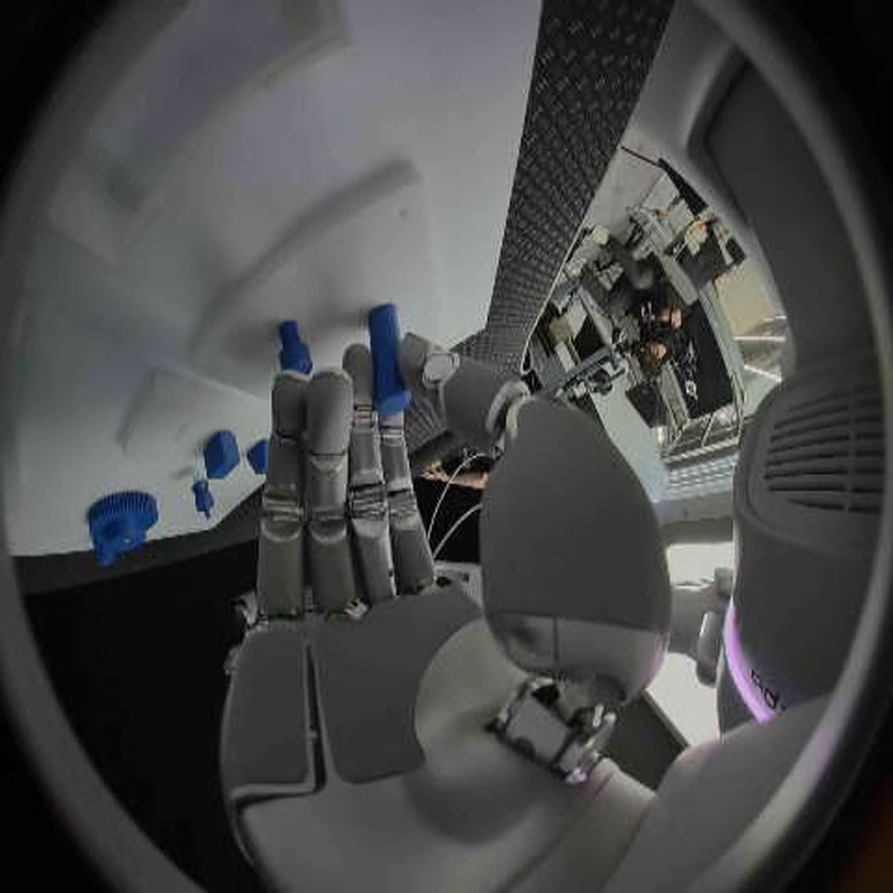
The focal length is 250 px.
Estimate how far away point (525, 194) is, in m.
0.107
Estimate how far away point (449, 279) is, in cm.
13.7
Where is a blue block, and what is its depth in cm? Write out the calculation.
Pixel: (222, 454)
Endpoints: (218, 433), (224, 477)
Size in the image = sqrt((224 - 218)^2 + (477 - 433)^2) = 44 px
Physical size: about 2.1 cm
Depth = focal length * physical size / size in the image = 250 * 2.1 / 44 = 11.9 cm
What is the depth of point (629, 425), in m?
2.378
